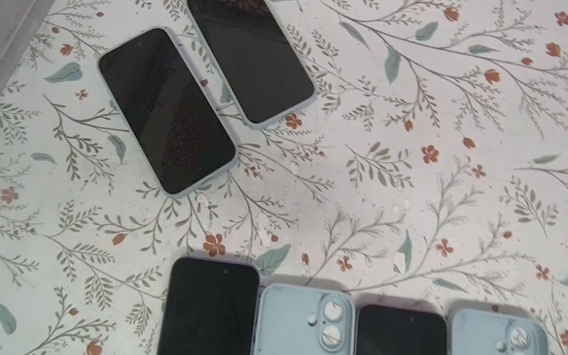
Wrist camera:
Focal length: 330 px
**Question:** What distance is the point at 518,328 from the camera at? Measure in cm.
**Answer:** Roughly 26.7 centimetres

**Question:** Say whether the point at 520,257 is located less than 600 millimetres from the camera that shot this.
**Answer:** Yes

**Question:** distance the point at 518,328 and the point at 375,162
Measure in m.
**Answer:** Roughly 0.172 metres

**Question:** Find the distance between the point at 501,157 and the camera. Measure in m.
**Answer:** Roughly 0.309 metres

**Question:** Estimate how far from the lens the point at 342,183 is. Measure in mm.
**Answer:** Roughly 293 millimetres

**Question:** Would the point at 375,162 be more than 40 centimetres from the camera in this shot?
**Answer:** No

